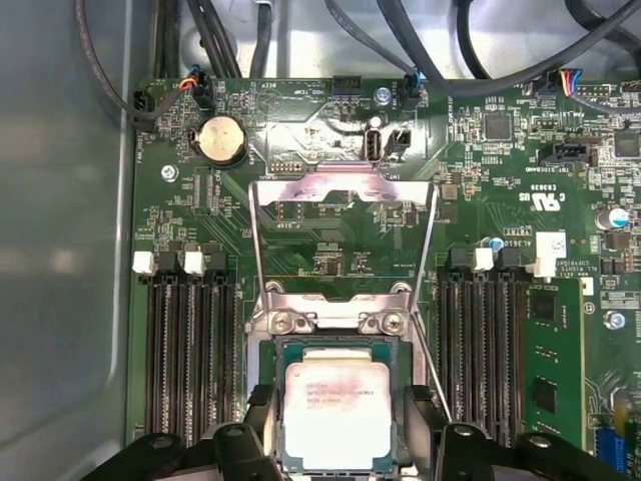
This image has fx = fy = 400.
What distance separates the surface at 541,422 from the camera?
=> That's 152mm.
From where this photo was taken, how far away is the surface at 341,242?
=> Close to 174mm.
What's the z-distance of the surface at 277,411 from the camera?
=> About 149mm from the camera.
Estimate the camera's range to the surface at 227,111.
=> I'd say 178mm.
Range to the surface at 582,19?
=> Roughly 169mm from the viewpoint.
Does the surface at 38,317 fall at a range of less than 260mm from the camera? Answer yes or no.
=> Yes
What's the length of the vector from the surface at 341,242 to the surface at 227,111?
=> It's about 77mm.
Find the depth of the surface at 531,228.
=> Roughly 174mm.
